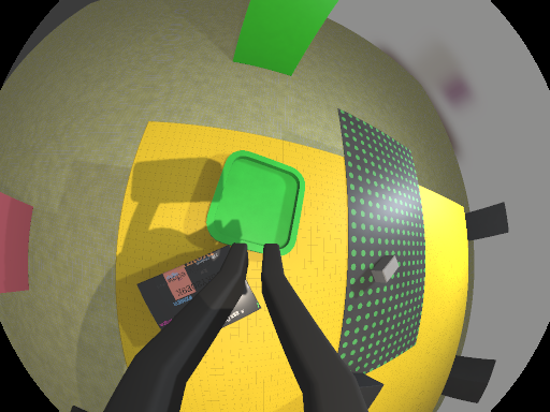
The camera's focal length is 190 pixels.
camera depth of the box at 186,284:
15.0 cm.
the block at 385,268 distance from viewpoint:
22.8 cm.
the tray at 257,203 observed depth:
21.3 cm.
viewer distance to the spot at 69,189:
53.5 cm.
